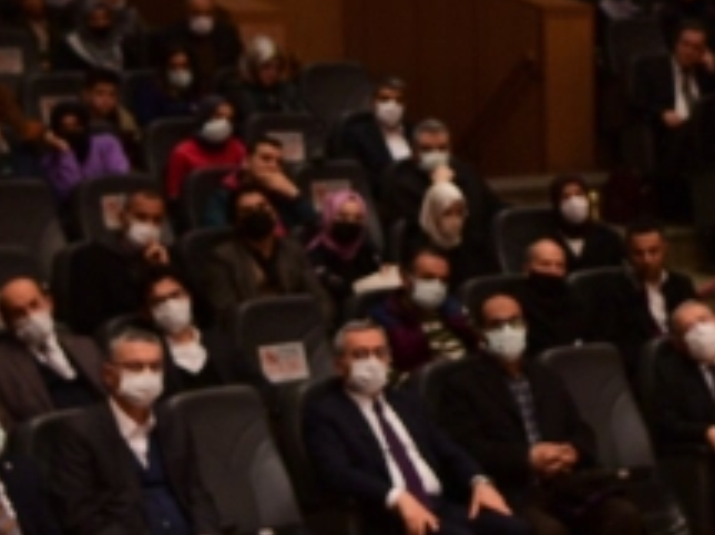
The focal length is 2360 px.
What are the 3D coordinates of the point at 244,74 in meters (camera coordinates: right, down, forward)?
(-0.43, -0.74, 9.23)

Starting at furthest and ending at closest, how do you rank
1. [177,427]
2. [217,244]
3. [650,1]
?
[650,1]
[217,244]
[177,427]

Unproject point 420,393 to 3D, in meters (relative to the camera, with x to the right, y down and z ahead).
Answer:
(0.17, 0.35, 6.56)

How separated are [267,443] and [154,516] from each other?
422 millimetres

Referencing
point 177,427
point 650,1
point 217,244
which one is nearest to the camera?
point 177,427

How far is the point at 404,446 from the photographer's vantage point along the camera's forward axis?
628 cm

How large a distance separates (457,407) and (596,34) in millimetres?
4168

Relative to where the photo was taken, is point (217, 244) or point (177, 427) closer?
point (177, 427)

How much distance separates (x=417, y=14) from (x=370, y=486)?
16.4 ft

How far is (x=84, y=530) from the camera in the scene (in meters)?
5.72

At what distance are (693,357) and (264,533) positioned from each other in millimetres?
1522

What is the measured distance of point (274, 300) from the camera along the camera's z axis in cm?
682

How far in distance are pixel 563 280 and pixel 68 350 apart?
165 centimetres

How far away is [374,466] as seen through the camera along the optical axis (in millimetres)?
6197

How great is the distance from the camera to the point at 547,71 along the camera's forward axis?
10010 millimetres

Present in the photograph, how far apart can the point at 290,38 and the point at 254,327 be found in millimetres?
4566

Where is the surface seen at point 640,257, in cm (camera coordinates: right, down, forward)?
(89, -3, 742)

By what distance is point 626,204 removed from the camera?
28.9 feet

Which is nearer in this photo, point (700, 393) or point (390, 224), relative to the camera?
point (700, 393)

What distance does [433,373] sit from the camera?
21.7 feet

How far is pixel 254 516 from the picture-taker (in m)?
6.05

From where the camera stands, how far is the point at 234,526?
5994 mm
